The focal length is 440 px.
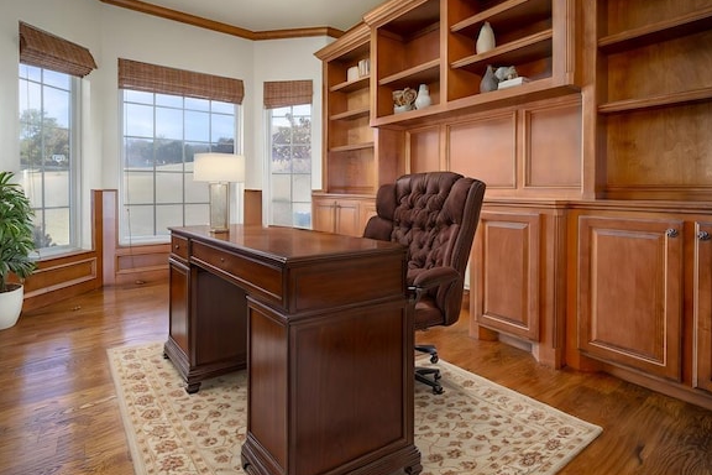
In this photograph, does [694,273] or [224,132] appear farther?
[224,132]

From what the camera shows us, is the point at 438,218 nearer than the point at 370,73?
Yes

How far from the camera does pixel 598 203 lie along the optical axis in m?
2.31

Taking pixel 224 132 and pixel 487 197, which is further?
pixel 224 132

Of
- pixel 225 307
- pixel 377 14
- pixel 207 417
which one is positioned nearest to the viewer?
pixel 207 417

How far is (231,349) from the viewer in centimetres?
238

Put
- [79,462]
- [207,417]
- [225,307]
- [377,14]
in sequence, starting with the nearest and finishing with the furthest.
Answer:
[79,462] < [207,417] < [225,307] < [377,14]

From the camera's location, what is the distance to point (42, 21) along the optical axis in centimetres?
371

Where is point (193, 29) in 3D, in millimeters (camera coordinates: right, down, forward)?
(-1844, -2360, 4945)

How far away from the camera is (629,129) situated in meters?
2.56

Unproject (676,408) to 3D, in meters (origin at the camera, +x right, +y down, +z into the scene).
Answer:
(1.48, 0.79, 2.05)

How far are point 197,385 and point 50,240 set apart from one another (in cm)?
289

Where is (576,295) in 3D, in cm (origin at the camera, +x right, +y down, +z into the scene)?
(123, 32, 246)

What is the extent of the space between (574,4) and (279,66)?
3.62 metres

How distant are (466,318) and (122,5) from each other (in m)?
4.56

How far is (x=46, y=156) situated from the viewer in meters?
3.98

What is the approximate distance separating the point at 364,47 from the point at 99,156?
289 centimetres

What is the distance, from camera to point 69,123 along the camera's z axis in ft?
13.9

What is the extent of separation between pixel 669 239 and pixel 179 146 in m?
4.69

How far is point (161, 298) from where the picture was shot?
4.12 m

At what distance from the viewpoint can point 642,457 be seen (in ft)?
5.49

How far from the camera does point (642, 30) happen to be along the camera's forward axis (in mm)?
2241

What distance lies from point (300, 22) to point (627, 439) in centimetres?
486
